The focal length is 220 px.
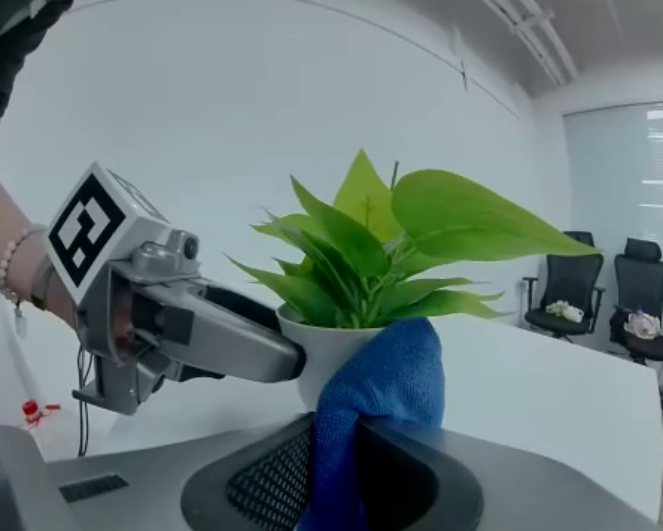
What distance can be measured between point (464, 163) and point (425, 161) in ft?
1.08

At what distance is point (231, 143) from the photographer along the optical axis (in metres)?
0.72

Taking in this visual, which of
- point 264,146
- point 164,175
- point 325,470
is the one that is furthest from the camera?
point 264,146

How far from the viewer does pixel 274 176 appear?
0.78 meters

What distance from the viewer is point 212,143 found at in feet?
2.28

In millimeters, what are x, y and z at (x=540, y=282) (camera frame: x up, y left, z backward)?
(-89, -1937, -1622)

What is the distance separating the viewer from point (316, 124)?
83.0 cm

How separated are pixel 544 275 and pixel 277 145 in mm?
2379

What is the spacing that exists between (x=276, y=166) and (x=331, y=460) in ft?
2.81

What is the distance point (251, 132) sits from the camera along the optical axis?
0.74 m

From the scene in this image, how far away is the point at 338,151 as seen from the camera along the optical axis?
0.87m

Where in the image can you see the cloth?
(370, 412)

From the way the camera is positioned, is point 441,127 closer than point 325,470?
No

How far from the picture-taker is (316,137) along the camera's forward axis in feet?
2.73

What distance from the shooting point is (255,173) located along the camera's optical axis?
29.84 inches

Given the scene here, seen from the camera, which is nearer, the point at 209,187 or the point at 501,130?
the point at 209,187

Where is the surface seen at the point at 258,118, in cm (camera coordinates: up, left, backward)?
(53.2, 26.3, -74.7)

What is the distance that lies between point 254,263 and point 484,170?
4.785 feet
